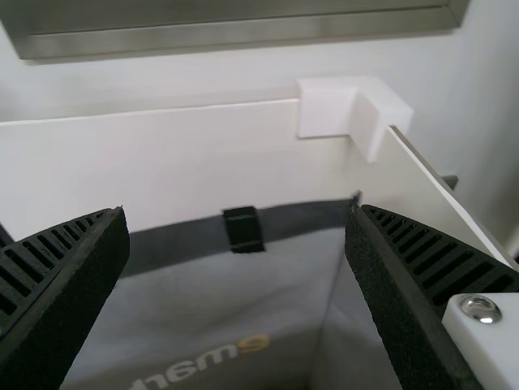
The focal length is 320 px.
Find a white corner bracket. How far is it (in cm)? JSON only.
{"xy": [358, 107], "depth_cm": 35.8}
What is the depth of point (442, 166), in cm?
71.6
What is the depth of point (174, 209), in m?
0.464
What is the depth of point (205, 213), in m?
0.475
